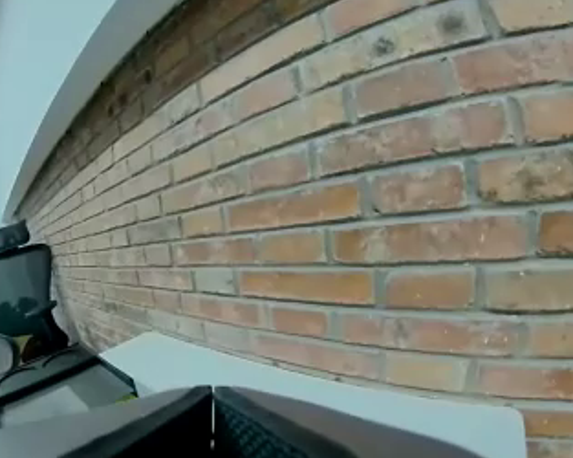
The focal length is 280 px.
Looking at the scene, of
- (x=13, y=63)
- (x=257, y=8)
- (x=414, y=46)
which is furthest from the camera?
(x=13, y=63)

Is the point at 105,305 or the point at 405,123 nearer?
the point at 405,123

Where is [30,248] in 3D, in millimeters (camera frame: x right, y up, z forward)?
(-1338, -82, 1062)

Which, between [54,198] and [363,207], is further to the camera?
[54,198]

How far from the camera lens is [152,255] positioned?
0.615 metres

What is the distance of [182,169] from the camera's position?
51.4 cm

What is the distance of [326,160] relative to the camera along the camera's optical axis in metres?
0.373

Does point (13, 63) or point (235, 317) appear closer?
point (235, 317)

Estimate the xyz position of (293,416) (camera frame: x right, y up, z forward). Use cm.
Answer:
(0.5, -6.0, 8.0)

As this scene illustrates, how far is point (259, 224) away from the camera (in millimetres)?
443

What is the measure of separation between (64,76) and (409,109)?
683 mm

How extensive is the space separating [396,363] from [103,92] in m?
0.915

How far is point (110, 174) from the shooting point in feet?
2.200

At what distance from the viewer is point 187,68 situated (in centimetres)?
46.4

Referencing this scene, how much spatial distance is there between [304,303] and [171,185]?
0.359 metres

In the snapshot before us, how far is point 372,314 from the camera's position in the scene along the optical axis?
1.216 ft

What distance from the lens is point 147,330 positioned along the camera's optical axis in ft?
2.277

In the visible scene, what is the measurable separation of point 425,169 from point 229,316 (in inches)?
16.02

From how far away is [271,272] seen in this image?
1.461 feet

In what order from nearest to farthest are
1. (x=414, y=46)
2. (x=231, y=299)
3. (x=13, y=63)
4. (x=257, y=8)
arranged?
(x=414, y=46) → (x=257, y=8) → (x=231, y=299) → (x=13, y=63)

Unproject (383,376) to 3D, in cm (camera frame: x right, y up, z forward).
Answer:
(14.7, -20.6, 37.0)

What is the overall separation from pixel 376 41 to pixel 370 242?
249 millimetres

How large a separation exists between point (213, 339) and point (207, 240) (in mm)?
219
